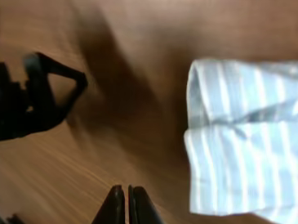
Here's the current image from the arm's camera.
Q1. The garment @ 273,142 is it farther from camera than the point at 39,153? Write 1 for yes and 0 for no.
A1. 0

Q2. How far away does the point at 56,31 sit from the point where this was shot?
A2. 31.7 cm.

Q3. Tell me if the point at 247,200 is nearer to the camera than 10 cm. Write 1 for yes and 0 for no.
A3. 0

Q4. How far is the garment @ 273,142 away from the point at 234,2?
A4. 10.4 cm.

